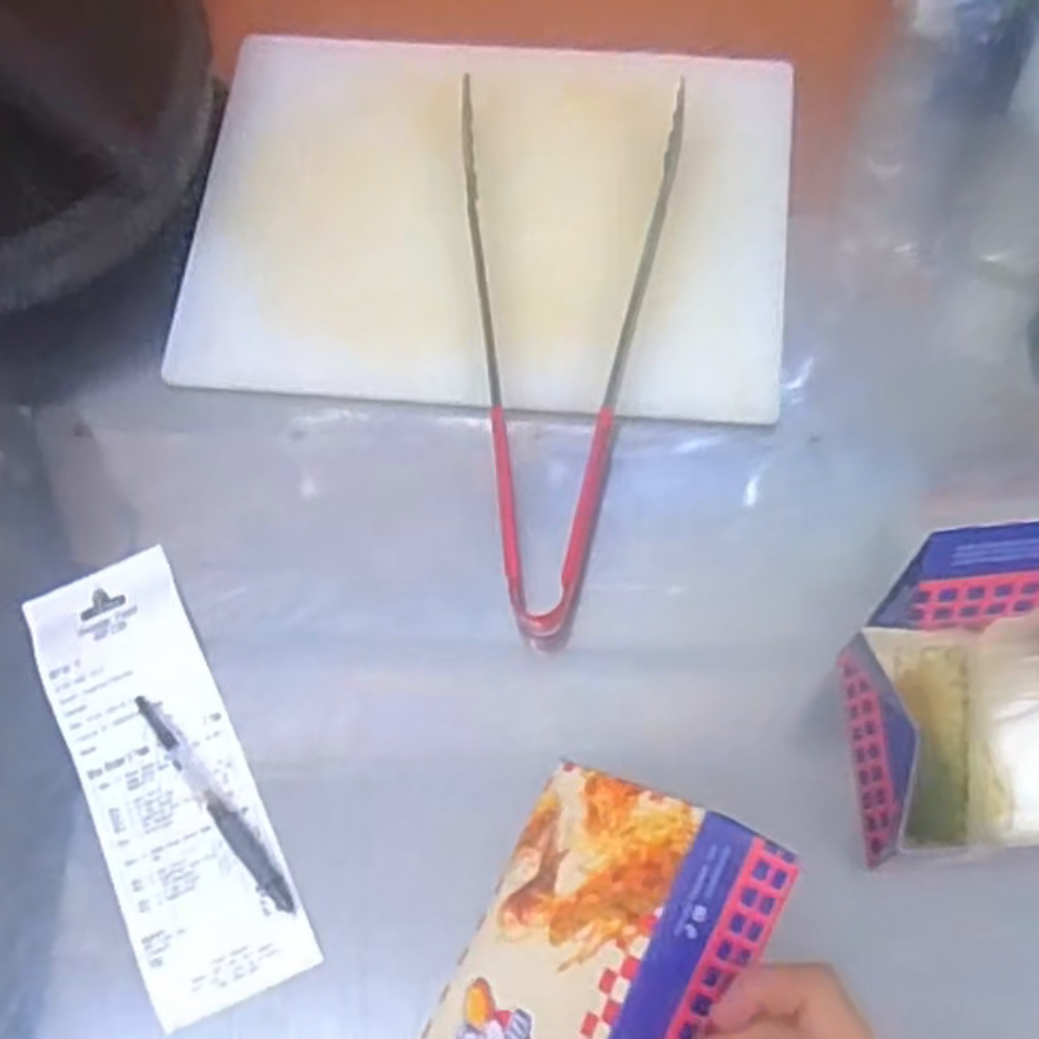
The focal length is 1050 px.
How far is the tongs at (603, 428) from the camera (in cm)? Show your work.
Opposite edges: (683, 82), (537, 646)
True span: about 31.9 cm
Apparent span = sqrt((683 - 537)^2 + (646 - 82)^2) = 583 px
Depth = focal length * true span / apparent span = 1050 * 31.9 / 583 = 57.5 cm
